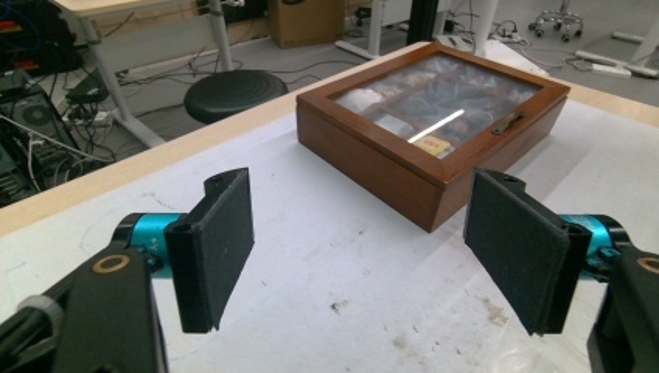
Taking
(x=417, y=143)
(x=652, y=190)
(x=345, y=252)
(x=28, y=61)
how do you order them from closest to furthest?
(x=345, y=252) < (x=417, y=143) < (x=652, y=190) < (x=28, y=61)

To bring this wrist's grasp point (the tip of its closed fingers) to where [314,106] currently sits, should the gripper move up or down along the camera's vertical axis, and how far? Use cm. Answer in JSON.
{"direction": "up", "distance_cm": 9.1}

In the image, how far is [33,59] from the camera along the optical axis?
2115 millimetres

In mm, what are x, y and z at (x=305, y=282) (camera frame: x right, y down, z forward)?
(-19, 75, 263)

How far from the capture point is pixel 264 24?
2652mm

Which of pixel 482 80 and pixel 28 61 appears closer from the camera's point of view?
pixel 482 80

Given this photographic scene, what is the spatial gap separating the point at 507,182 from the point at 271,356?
0.192 metres

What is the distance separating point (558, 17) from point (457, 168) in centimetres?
331.3

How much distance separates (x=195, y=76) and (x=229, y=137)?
1.974m

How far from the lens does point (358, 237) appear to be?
298 mm

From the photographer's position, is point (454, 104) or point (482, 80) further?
point (482, 80)

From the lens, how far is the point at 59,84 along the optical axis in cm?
205.2

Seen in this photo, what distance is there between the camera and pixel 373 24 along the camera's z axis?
2215 mm

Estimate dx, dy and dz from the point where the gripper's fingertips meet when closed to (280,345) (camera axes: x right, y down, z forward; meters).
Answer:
(-0.043, 0.100, 0.113)

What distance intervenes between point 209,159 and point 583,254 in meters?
0.367

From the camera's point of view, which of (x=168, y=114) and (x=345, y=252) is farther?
(x=168, y=114)

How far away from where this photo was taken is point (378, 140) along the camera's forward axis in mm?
305

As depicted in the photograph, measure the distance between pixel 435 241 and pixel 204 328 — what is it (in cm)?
24.8

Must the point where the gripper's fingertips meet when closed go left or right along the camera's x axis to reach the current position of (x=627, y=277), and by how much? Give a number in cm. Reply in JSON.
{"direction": "right", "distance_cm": 4.7}

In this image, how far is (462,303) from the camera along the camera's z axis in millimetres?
250

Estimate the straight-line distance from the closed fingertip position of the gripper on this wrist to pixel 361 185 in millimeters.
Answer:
234

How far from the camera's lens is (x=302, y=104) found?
36.9cm

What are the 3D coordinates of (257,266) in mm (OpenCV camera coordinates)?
(-59, 65, 274)

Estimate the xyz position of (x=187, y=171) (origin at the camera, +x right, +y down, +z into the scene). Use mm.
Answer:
(-154, -16, 365)

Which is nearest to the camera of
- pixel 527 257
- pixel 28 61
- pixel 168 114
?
pixel 527 257

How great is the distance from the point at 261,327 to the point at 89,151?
1.684 meters

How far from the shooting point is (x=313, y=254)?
28.3 centimetres
